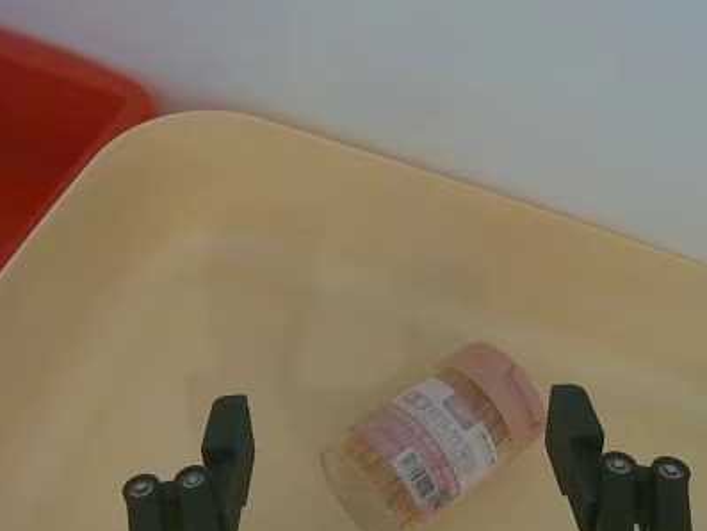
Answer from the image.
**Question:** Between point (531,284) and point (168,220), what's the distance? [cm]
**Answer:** 16.9 cm.

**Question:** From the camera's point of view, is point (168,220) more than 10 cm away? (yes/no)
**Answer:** Yes.

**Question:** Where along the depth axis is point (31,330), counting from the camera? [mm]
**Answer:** 261 mm.

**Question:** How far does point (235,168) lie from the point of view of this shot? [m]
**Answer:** 0.315 m.

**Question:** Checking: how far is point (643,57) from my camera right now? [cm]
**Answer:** 22.8 cm.

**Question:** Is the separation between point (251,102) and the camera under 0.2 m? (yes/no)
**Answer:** No.

